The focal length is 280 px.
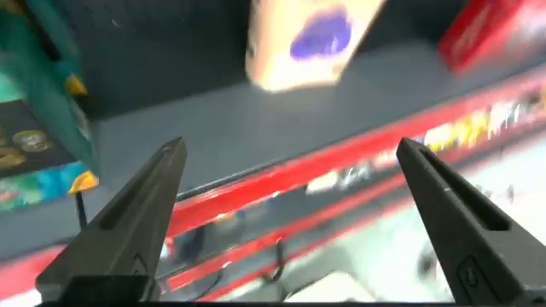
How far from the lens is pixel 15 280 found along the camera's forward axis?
278 mm

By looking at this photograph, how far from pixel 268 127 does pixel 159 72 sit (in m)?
0.176

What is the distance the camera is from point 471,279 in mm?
81

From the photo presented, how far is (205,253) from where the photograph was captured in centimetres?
68.9

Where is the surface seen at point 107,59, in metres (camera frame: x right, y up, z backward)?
(-0.233, 0.139, -0.393)

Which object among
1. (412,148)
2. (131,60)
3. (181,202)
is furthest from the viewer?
(131,60)

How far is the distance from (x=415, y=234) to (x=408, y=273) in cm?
19.5

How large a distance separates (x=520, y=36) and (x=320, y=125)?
41.4cm

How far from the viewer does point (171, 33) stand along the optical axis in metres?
0.438

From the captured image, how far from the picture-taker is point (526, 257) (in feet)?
0.232

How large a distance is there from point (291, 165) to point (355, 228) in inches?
42.21

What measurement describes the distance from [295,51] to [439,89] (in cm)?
27.7

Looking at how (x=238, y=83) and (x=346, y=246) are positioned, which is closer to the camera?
(x=238, y=83)

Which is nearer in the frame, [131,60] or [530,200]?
[131,60]

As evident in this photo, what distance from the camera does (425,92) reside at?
0.457 metres

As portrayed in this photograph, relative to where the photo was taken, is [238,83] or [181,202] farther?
[238,83]

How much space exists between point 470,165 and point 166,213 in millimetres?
1727

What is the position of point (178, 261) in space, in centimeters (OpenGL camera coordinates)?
(-22.5, -24.9, -67.3)

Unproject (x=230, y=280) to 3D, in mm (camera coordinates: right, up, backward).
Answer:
(-154, -457, -1038)

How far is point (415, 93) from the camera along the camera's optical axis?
0.452 metres

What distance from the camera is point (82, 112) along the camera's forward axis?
0.338m

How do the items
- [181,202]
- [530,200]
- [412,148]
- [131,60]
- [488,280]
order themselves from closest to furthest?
[488,280], [412,148], [181,202], [131,60], [530,200]

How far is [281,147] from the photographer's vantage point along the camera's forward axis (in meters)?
0.359
